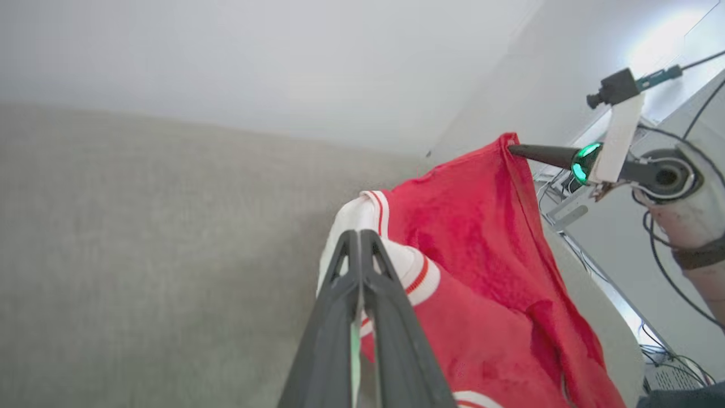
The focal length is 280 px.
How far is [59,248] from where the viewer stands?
0.533 ft

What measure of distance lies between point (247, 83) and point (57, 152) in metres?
0.259

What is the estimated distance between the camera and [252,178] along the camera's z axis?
0.263m

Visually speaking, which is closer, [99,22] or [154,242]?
[154,242]

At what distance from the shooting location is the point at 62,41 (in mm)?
289

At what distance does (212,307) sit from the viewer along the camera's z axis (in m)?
0.176

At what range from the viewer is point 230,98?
420 millimetres

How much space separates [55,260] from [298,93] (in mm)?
380

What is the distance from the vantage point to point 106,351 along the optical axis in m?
0.140

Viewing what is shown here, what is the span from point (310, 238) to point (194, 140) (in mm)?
152

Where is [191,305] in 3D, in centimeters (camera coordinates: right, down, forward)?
(-10.5, 7.0, 17.1)

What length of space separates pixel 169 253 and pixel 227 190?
0.071 m

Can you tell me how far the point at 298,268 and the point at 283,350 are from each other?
59mm

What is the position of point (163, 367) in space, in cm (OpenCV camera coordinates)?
(-10.6, 9.4, 14.6)

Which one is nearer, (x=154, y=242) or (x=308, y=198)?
(x=154, y=242)

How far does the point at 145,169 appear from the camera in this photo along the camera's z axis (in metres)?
0.225

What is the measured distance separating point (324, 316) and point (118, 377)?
0.496 ft

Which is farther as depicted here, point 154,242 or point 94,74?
point 94,74

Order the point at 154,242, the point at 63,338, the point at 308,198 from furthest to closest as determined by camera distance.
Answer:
the point at 308,198 → the point at 154,242 → the point at 63,338

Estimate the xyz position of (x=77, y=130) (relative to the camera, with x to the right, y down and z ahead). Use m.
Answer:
(-0.239, -0.054, 0.226)

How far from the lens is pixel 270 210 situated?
9.68 inches

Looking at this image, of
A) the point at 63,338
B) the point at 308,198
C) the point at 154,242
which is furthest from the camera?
the point at 308,198

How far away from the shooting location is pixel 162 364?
5.78 inches
